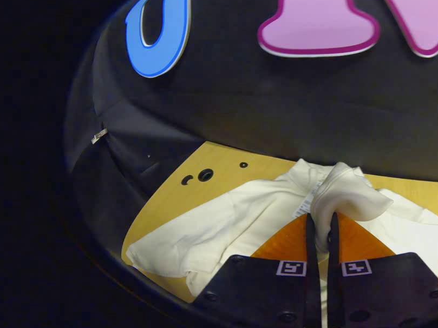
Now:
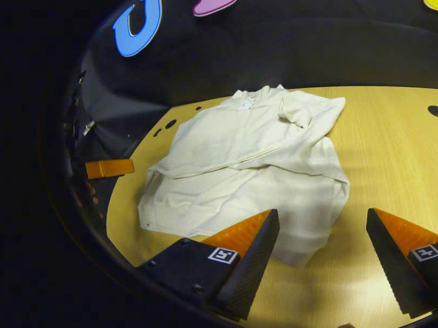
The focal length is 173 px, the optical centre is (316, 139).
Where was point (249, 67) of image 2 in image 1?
[335, 145]
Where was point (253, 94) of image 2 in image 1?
[324, 173]
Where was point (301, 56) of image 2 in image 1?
[412, 152]
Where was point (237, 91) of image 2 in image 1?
[300, 161]
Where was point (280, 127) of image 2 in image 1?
hidden
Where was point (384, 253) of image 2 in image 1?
on the gripper
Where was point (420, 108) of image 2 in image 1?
out of view
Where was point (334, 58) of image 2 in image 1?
out of view
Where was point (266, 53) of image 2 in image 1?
[370, 140]
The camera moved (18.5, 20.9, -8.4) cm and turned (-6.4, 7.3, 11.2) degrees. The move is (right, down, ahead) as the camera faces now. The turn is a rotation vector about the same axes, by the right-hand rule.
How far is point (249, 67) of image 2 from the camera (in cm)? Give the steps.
Match in image 1: (335, 145)
Lens distortion: too large to triangulate
Estimated depth ≈ 43.3 cm
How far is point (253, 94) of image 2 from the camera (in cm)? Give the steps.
Match in image 1: (324, 173)
Lens distortion: too large to triangulate
Estimated depth ≈ 51.8 cm
